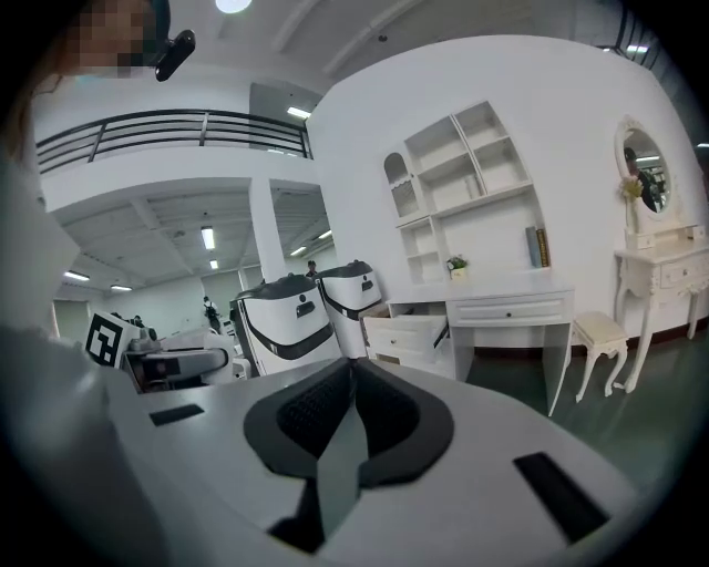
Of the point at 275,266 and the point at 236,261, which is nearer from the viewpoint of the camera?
the point at 275,266

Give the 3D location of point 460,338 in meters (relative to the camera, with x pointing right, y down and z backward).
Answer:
(0.651, 0.368, -0.923)

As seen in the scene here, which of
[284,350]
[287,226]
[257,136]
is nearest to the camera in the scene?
[284,350]

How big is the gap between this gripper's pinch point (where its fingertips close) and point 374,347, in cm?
86.5

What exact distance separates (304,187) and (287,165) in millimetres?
402

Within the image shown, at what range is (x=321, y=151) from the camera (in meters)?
2.086

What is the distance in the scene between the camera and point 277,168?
6.080ft

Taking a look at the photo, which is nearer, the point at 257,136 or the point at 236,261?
the point at 257,136

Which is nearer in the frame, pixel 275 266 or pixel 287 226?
pixel 275 266

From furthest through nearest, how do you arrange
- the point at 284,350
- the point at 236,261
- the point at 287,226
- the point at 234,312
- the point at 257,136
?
the point at 236,261, the point at 287,226, the point at 257,136, the point at 234,312, the point at 284,350

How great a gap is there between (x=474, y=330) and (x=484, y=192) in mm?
1089

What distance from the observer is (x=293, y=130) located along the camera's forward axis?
2.288m

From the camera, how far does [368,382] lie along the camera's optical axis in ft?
0.290

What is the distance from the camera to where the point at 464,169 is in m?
1.009

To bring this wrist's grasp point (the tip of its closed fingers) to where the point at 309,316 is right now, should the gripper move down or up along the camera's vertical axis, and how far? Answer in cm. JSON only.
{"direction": "down", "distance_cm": 19.1}

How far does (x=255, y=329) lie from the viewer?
3.111 ft

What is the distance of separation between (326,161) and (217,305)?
17.518 feet

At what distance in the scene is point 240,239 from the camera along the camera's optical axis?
369.5cm

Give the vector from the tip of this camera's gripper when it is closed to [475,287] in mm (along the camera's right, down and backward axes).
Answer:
(671, -10, -713)

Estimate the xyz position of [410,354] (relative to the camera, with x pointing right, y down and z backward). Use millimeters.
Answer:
(256, 357, -736)

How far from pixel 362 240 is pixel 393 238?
0.415 metres

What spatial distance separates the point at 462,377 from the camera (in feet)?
3.105

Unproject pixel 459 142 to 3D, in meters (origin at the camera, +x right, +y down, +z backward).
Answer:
(0.810, -1.086, -0.977)

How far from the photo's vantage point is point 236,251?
14.349ft

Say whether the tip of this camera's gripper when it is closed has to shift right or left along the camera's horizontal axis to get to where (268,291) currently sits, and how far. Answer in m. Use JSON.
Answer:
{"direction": "left", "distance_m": 0.530}

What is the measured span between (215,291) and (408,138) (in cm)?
622.3

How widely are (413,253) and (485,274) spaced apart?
0.596m
